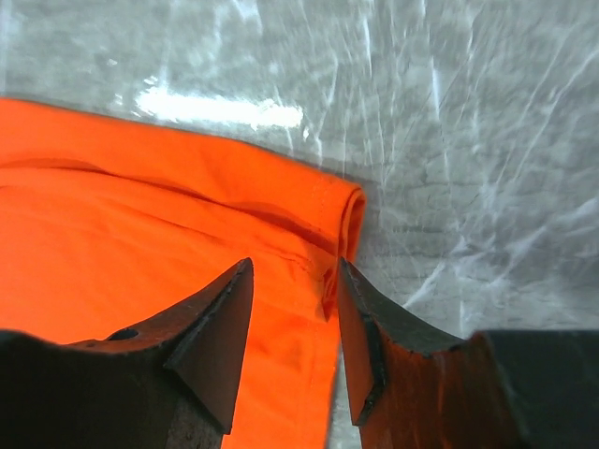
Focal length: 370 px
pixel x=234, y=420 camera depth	241 mm
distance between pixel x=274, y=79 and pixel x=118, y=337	146 mm
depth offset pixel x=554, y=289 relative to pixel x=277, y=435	-65 mm
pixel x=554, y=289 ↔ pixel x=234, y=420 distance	204 mm
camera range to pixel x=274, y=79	183 mm
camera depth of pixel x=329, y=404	216 mm
